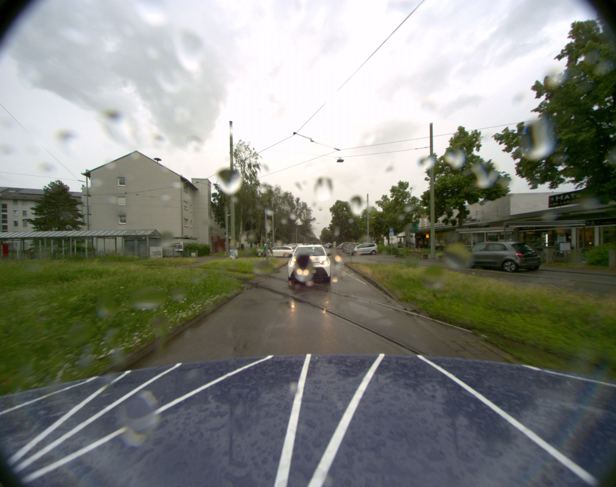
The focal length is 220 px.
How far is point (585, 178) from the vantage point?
11648mm

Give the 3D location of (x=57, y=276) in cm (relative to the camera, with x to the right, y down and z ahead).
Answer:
(-1067, 129, 916)

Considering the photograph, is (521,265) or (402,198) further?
(402,198)

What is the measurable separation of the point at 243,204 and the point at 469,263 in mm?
26893

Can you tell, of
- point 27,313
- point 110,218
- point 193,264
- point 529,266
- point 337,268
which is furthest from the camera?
point 110,218

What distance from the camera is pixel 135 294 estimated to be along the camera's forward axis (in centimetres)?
501

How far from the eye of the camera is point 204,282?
23.6ft

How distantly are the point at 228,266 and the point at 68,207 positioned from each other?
60.4 metres

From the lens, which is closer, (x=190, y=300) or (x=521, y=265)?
(x=190, y=300)

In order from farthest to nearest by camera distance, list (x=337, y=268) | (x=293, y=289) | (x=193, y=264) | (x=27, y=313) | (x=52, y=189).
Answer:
(x=52, y=189), (x=193, y=264), (x=337, y=268), (x=293, y=289), (x=27, y=313)

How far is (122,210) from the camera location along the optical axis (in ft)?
97.9

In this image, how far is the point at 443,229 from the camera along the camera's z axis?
115ft

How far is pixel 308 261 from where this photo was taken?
8.61 meters

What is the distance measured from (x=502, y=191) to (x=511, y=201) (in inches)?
208

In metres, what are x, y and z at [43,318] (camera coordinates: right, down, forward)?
(-4.50, 1.23, 3.67)

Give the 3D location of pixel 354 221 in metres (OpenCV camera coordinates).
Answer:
(11.96, -6.29, 57.08)

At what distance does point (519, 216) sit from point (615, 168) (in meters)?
11.7

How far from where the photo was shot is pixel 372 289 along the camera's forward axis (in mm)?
7664

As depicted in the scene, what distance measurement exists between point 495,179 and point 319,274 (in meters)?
22.0

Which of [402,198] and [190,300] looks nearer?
[190,300]

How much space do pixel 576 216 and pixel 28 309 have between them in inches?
1168

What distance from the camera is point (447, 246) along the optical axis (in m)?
34.0

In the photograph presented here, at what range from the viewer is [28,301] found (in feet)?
15.3
